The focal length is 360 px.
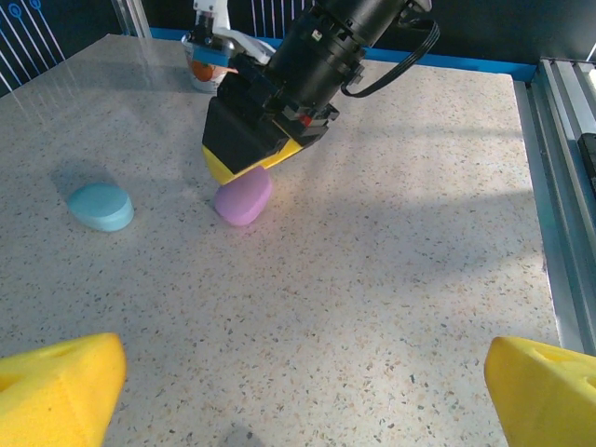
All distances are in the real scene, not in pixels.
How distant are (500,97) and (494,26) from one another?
0.477 ft

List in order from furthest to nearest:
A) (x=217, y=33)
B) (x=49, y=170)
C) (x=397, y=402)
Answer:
(x=49, y=170)
(x=217, y=33)
(x=397, y=402)

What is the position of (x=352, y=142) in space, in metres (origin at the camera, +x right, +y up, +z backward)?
(0.063, 0.093, -0.420)

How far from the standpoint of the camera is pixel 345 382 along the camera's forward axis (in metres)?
0.240

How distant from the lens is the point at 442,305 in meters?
0.275

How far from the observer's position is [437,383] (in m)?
0.237

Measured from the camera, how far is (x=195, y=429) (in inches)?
8.76

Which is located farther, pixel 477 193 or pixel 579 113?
pixel 579 113

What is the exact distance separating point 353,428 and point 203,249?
0.607 feet

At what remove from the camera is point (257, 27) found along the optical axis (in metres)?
0.654

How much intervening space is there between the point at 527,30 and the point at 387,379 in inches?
22.18

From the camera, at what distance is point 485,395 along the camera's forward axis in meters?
0.231

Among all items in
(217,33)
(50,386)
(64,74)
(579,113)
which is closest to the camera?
(50,386)

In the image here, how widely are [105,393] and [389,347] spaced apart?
208 millimetres

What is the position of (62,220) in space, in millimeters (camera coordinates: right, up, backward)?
(-228, 3, -349)

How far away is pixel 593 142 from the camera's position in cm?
39.6

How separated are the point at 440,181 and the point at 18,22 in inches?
24.77

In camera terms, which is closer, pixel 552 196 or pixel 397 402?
pixel 397 402

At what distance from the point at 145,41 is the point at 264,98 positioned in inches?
20.77

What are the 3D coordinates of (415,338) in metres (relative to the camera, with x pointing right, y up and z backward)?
(0.084, -0.083, -0.259)

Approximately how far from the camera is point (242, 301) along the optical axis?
0.930ft

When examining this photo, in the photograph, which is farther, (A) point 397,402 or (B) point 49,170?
(B) point 49,170

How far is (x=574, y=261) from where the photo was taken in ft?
1.002
